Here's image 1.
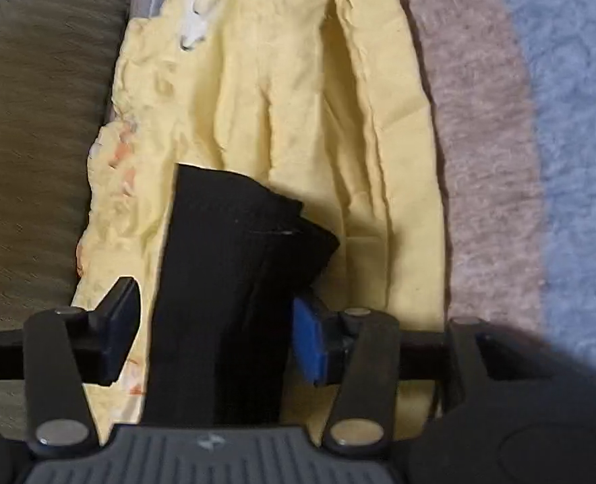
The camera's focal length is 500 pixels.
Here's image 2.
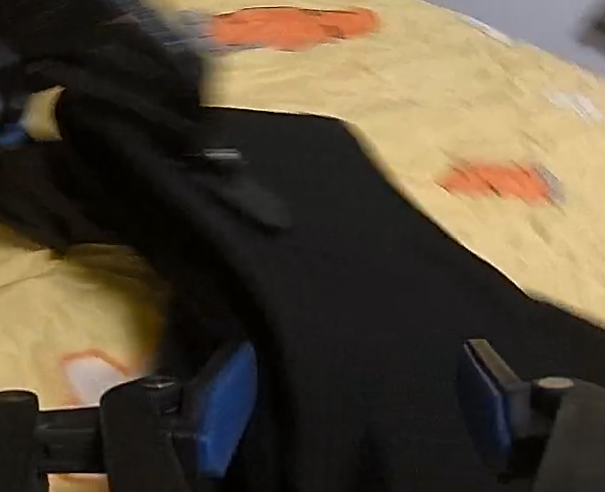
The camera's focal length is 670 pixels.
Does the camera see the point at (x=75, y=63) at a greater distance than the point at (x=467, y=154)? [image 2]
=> nope
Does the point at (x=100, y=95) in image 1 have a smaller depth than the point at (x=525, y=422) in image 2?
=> nope
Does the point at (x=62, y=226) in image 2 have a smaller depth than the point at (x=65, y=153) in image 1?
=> yep
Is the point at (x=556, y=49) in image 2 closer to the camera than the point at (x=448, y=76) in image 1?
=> nope
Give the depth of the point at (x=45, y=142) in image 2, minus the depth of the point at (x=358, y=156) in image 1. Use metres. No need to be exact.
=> 0.05 metres
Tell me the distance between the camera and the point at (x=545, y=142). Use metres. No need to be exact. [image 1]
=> 0.12 metres
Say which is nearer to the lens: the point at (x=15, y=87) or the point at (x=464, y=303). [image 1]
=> the point at (x=464, y=303)
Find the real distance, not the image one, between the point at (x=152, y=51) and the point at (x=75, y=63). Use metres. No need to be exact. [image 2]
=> 0.03 metres
